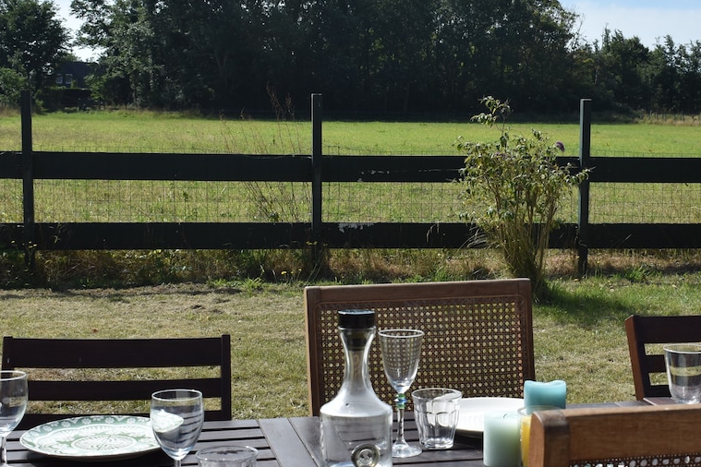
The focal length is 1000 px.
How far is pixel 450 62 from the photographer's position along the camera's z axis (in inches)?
2108

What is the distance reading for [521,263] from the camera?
24.6 ft

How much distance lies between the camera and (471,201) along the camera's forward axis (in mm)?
7893

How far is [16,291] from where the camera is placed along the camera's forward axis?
306 inches

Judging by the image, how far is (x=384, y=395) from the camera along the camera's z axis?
286 centimetres

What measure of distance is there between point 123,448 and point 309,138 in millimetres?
23173

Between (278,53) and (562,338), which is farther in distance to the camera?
(278,53)

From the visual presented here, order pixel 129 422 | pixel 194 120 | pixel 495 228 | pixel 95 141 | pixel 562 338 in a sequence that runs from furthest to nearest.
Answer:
pixel 194 120, pixel 95 141, pixel 495 228, pixel 562 338, pixel 129 422

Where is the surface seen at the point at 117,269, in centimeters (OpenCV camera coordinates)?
(-191, 29, 827)

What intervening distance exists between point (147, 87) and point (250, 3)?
7037 millimetres

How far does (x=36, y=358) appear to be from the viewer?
2.66m

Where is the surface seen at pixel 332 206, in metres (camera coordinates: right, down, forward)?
(-0.24, -0.35, 12.91)

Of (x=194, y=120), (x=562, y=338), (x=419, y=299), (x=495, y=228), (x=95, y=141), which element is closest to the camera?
(x=419, y=299)

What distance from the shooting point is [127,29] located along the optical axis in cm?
5385

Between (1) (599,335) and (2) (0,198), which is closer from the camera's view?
(1) (599,335)

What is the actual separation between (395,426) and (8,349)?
106 cm

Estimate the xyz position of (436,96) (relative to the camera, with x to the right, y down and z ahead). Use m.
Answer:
(4.56, -7.28, 52.61)

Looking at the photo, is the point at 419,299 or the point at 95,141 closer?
the point at 419,299

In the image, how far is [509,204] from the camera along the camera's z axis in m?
7.48

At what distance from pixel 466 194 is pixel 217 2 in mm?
46399

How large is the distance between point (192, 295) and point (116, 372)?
2.07 m

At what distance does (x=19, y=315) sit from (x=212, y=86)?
44897 mm

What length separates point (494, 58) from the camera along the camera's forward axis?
53.3 m
